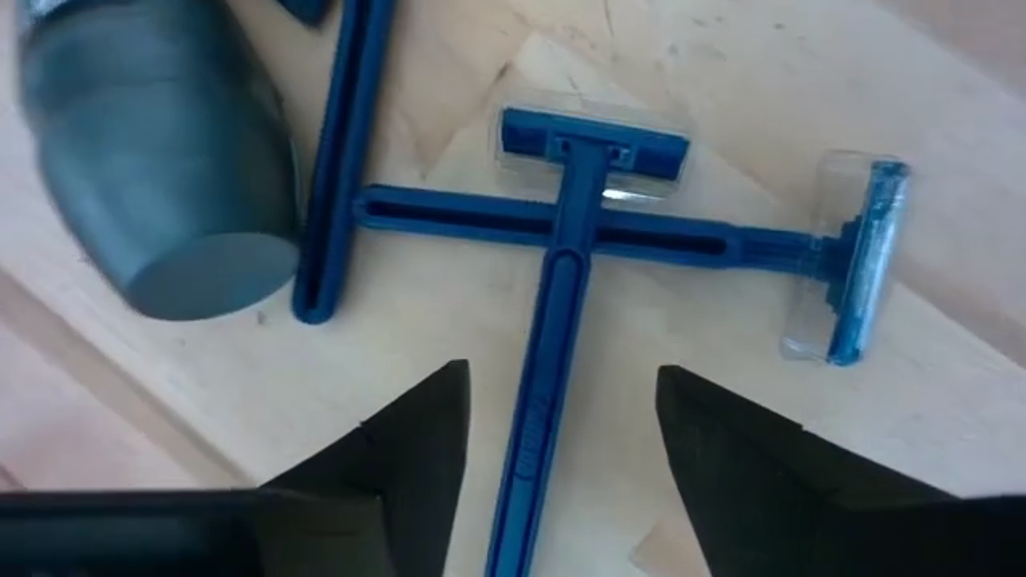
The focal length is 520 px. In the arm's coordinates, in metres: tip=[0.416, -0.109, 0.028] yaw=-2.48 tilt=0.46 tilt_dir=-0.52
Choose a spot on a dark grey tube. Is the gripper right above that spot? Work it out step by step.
Dark grey tube: at (161, 161)
Spot straight below the gripper: (570, 378)
Gap right in the picture ~ -0.084 m
Gap up in the picture ~ 0.047 m
Picture right, in the arm's axes = (cos(yaw), sin(yaw)) = (cos(-2.48), sin(-2.48)) = (-0.789, -0.614)
Picture up, in the arm's axes = (-sin(yaw), cos(yaw)) = (0.614, -0.789)
Move = gap right * picture right + gap up * picture up = -0.084 * (-0.789, -0.614) + 0.047 * (0.614, -0.789) = (0.095, 0.014) m
Target = tip + move = (0.416, -0.109) + (0.095, 0.014) = (0.511, -0.095) m
Distance to move = sqrt(0.095**2 + 0.014**2) = 0.096 m
Lined up (within 0.02 m)? 0.096 >= 0.02, so no
